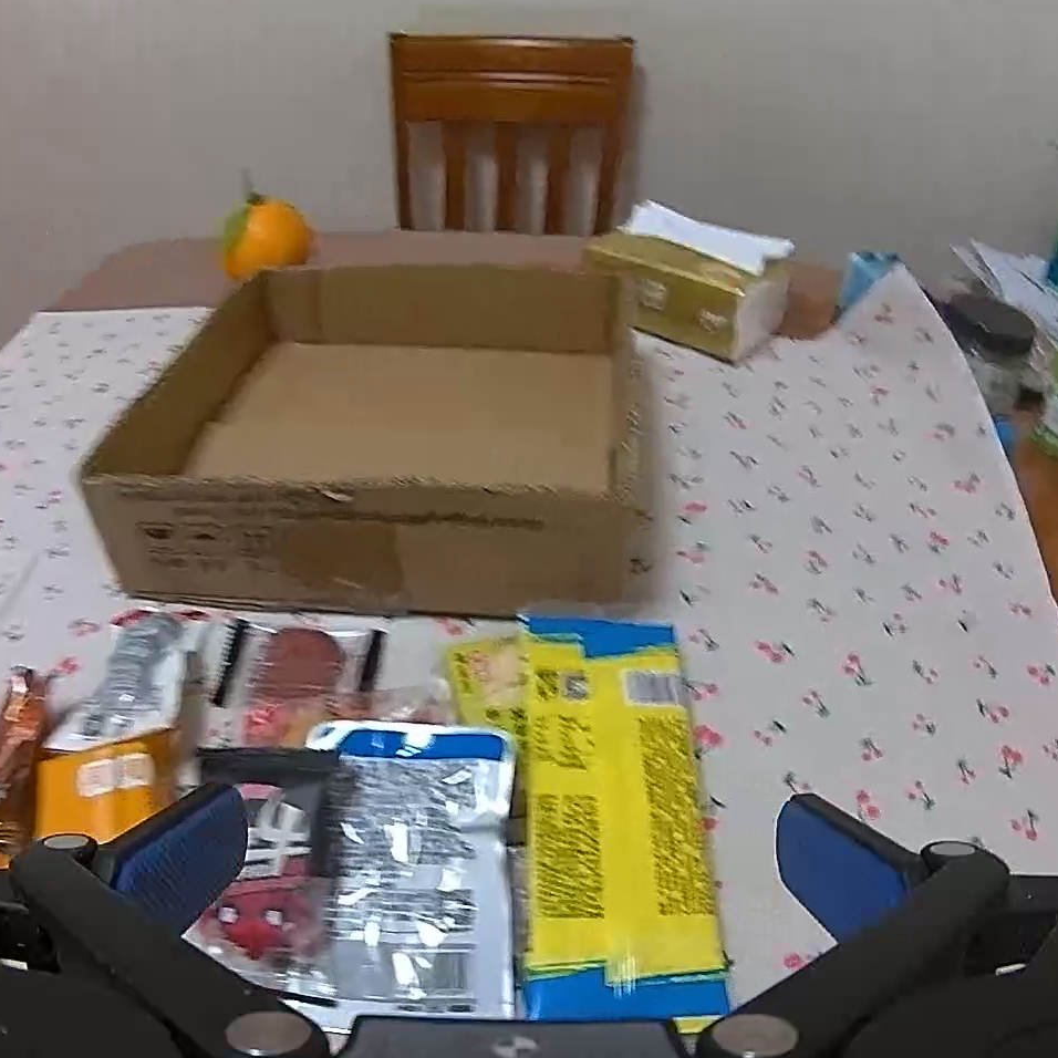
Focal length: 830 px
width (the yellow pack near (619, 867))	6 centimetres
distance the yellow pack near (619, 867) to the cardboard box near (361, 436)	30 centimetres
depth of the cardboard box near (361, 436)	47 centimetres
